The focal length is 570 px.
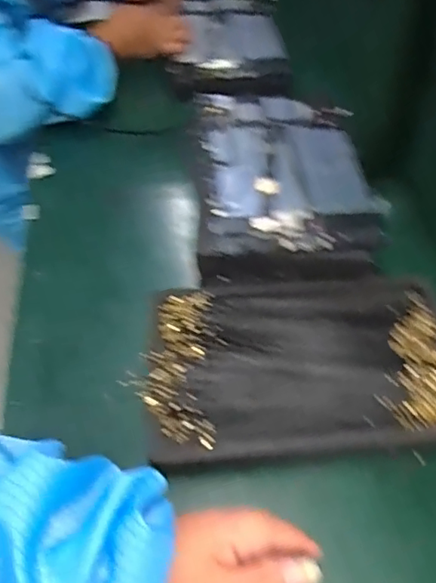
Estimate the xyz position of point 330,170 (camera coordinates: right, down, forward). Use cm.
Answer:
(10.7, -11.5, 53.8)

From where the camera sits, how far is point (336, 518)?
38.5 centimetres

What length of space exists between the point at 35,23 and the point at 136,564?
615 mm

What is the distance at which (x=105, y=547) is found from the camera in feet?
1.013

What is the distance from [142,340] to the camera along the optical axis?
18.52 inches

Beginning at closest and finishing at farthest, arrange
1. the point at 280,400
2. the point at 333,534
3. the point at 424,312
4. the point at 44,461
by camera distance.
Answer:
the point at 44,461, the point at 333,534, the point at 280,400, the point at 424,312

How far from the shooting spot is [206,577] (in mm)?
307

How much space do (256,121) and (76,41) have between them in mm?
227

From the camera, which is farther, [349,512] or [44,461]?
[349,512]

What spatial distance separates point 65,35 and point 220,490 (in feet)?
1.742

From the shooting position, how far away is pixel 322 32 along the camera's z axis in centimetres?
69.7

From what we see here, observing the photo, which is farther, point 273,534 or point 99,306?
point 99,306

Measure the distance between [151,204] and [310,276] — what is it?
19.0 centimetres

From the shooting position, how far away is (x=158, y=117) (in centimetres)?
64.0

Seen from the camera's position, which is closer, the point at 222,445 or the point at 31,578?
the point at 31,578

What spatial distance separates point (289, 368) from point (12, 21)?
0.530 meters

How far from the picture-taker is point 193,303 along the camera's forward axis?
0.480 meters

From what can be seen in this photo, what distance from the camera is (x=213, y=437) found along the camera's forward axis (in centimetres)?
41.3

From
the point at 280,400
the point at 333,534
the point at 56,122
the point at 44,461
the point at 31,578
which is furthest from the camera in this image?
the point at 56,122

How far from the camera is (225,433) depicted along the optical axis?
0.414m

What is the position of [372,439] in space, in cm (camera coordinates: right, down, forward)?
(11.1, 10.6, 40.4)

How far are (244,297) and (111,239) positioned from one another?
15.3cm

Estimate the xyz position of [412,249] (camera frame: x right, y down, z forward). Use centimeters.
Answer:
(20.8, -4.5, 59.9)
